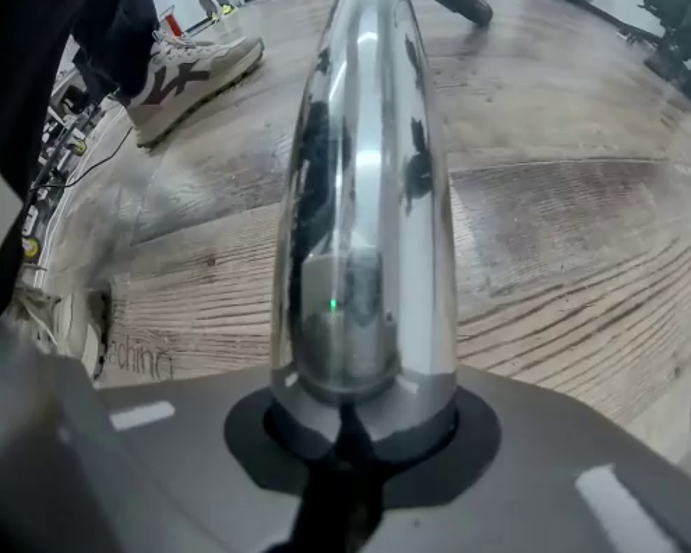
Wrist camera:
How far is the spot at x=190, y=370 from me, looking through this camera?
13.7 centimeters
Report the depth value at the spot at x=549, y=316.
8.8 centimeters
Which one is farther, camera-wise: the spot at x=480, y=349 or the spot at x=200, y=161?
the spot at x=200, y=161
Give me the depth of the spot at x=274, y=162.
16.3 centimeters
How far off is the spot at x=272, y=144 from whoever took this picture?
17.1 centimeters
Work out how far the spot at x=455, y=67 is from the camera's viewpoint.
15.0 centimeters
